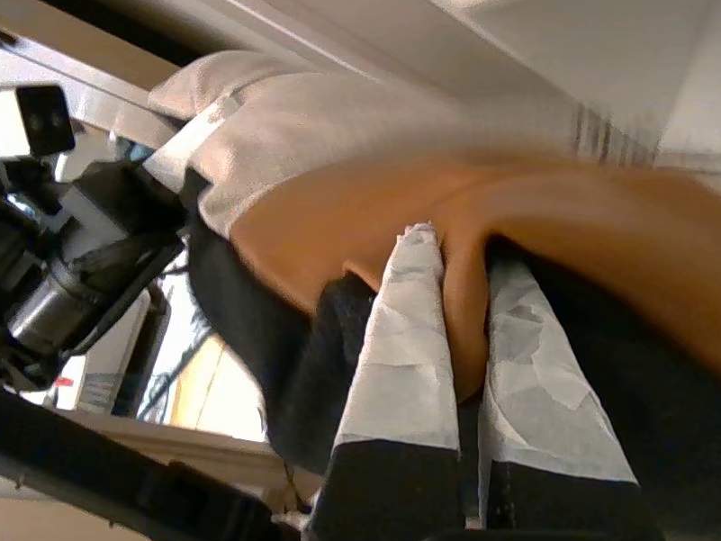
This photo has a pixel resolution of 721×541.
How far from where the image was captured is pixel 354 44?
69.8 cm

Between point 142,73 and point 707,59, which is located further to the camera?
point 707,59

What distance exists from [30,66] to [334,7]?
0.345 meters

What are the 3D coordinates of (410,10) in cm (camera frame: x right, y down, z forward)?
(6.2, -31.5, 70.4)

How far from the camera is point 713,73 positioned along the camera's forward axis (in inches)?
35.42

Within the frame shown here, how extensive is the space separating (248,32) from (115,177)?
0.408 metres

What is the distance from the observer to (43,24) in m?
0.641

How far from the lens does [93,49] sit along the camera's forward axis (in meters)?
0.654

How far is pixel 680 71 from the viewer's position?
35.13 inches

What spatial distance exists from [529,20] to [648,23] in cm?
22.5

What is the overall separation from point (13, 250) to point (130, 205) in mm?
94

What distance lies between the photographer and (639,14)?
83.1 cm

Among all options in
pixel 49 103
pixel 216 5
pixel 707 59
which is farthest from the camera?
pixel 707 59

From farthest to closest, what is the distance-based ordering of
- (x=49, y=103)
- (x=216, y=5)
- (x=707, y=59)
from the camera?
(x=707, y=59) → (x=216, y=5) → (x=49, y=103)

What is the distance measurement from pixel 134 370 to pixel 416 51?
12.349 feet

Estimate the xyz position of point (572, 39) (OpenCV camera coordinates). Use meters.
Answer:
(0.295, -0.322, 0.794)

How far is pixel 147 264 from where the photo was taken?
379 millimetres

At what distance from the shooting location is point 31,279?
388 mm

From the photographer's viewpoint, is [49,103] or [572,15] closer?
[49,103]

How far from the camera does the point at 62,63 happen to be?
2.152 feet

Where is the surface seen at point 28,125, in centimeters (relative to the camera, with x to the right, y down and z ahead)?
(-19.7, -8.6, 36.0)

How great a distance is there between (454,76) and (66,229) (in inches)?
21.16

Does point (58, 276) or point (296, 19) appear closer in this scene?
point (58, 276)
